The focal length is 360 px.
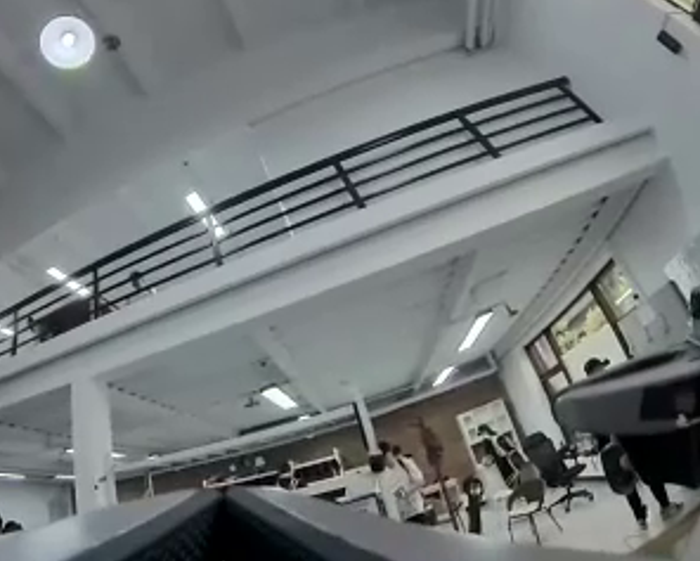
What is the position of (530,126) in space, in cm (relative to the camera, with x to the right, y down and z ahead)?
(185.6, -150.9, 355.9)

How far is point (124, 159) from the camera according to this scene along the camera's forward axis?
3893 mm

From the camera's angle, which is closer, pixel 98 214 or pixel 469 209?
pixel 469 209

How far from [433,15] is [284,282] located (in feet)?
14.271

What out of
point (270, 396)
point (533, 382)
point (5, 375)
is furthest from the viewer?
point (533, 382)

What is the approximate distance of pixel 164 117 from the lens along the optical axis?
4093mm

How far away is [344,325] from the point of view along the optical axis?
3.877 metres

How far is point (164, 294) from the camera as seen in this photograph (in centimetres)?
246.8

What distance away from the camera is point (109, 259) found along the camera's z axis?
301.2cm

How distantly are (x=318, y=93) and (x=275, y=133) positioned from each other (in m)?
0.689

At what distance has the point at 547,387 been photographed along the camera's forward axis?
695.4cm

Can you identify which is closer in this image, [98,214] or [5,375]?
[5,375]

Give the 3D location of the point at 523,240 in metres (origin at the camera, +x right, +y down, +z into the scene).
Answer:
(1.822, -0.426, 3.851)

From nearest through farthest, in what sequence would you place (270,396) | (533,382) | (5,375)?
1. (5,375)
2. (270,396)
3. (533,382)

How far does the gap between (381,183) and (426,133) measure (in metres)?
0.821

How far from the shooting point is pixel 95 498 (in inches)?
70.41

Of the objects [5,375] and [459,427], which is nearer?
[5,375]

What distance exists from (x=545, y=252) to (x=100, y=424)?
16.247ft

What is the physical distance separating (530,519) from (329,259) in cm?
389.4

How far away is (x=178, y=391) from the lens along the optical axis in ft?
12.562

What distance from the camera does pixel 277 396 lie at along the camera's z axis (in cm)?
417.4

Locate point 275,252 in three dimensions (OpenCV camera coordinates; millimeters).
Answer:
(-526, -212, 2563)

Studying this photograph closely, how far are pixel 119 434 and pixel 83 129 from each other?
4836 mm
